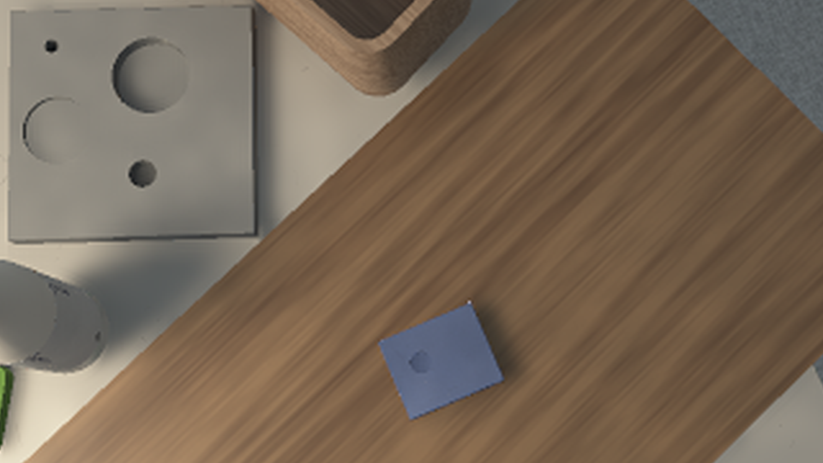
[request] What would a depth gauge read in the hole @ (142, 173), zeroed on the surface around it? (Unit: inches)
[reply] 0.5 in.
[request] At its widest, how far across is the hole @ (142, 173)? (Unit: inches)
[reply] 0.7 in.
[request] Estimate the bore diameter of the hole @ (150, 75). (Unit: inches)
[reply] 1.9 in.
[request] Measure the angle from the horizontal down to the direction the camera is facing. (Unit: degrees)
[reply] 79 degrees.
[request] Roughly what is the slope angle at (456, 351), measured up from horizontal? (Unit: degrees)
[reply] 0 degrees.
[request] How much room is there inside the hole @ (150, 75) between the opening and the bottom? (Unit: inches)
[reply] 0.5 in.
